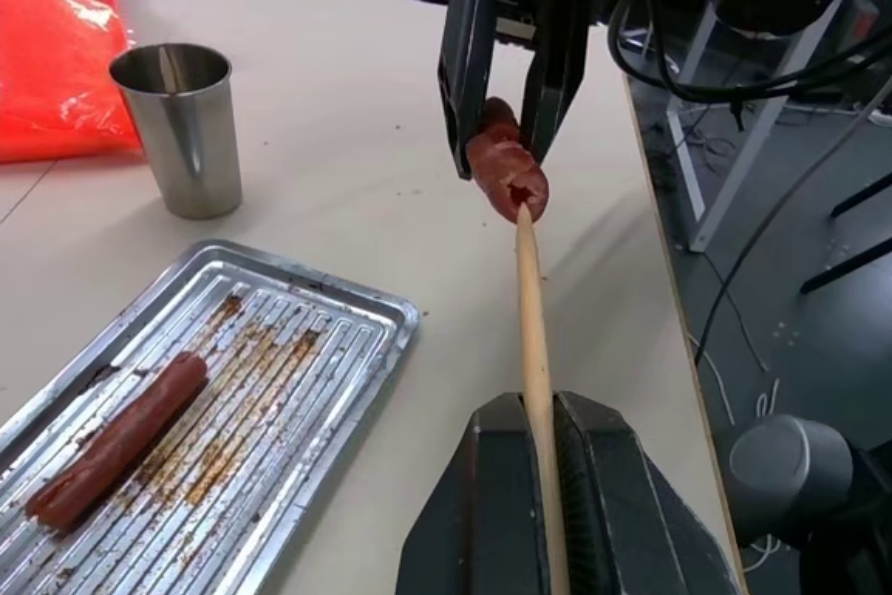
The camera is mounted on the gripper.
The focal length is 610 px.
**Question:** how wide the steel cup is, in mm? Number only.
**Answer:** 54

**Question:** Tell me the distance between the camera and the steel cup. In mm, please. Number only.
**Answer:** 329

